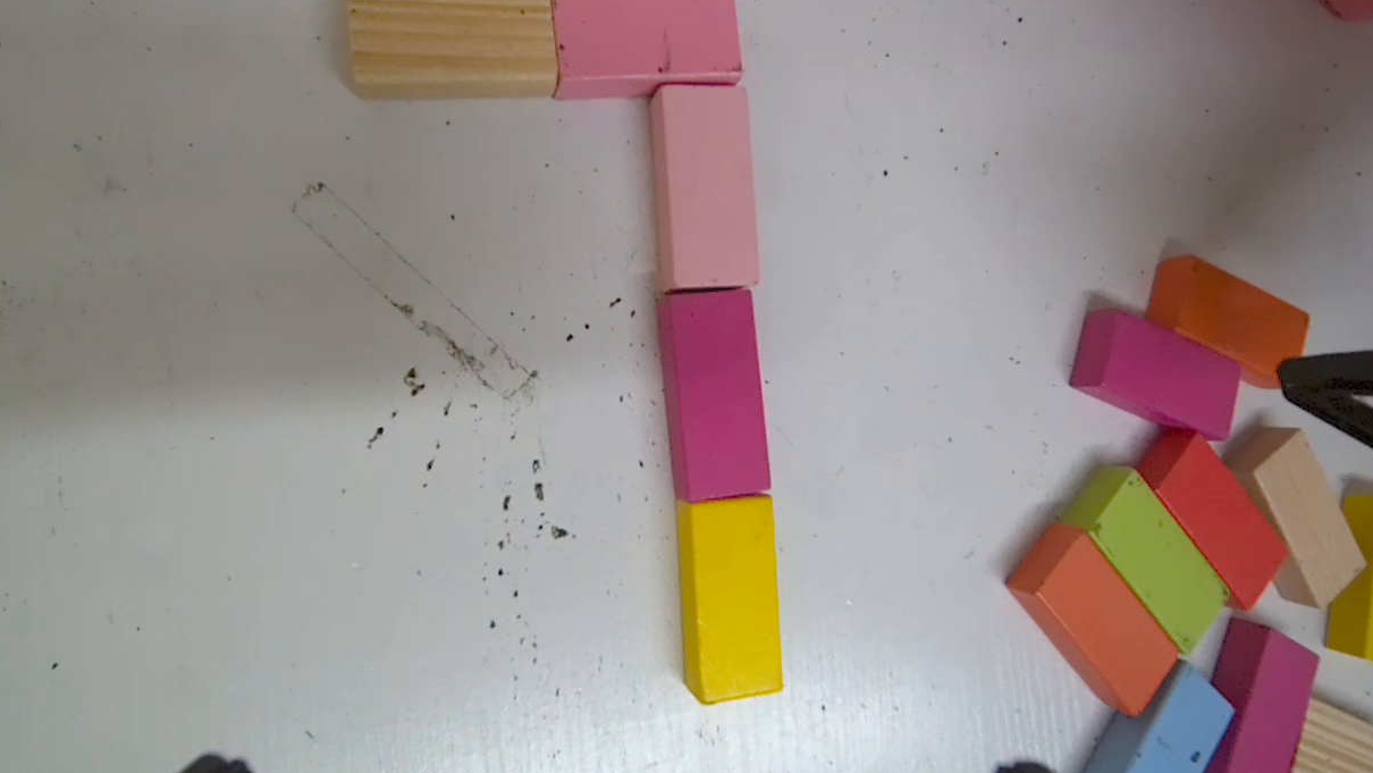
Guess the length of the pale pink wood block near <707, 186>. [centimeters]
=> about 6.1 cm
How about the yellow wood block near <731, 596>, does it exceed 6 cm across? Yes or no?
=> no
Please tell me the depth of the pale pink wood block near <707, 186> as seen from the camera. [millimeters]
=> about 240 mm
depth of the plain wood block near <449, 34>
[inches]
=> about 8.8 in
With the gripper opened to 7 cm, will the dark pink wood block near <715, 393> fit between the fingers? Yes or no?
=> yes
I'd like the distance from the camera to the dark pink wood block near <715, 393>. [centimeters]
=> about 23.8 cm
